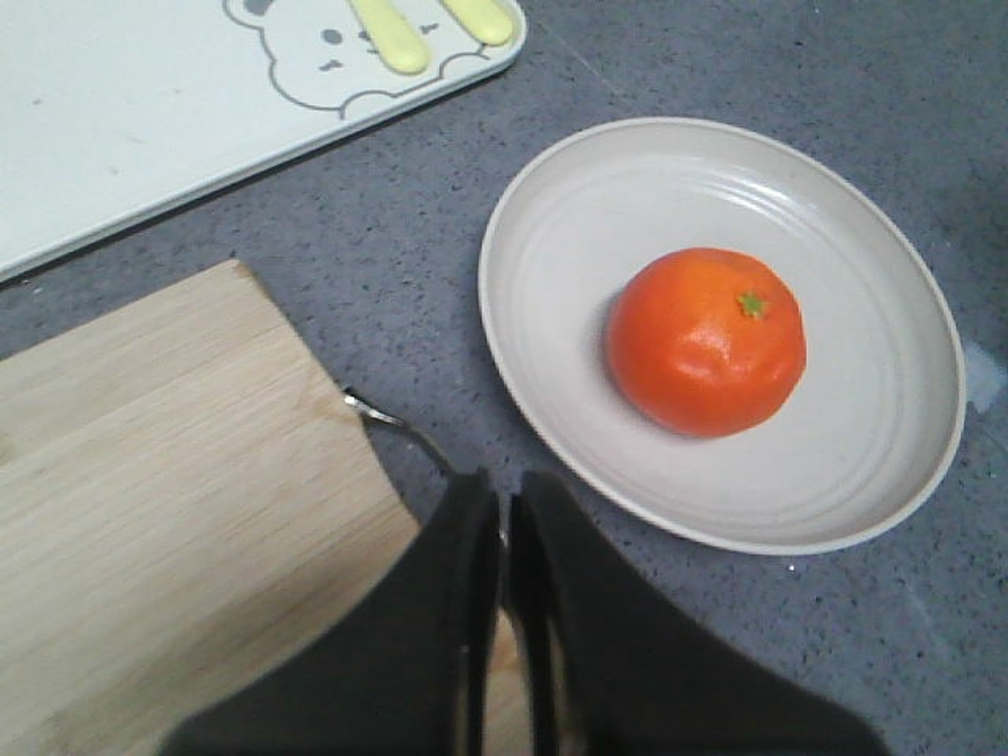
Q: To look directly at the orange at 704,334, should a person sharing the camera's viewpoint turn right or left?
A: right
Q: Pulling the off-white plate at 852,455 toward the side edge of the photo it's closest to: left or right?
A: right
